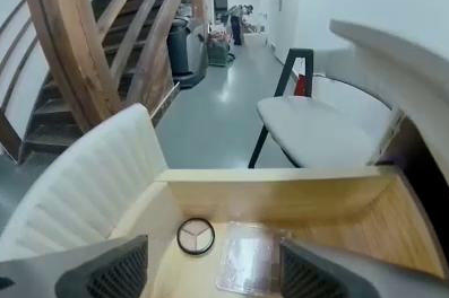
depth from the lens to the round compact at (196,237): 20.7 cm.
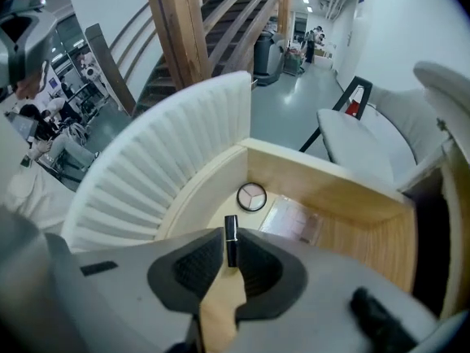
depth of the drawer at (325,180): 12.2 cm.
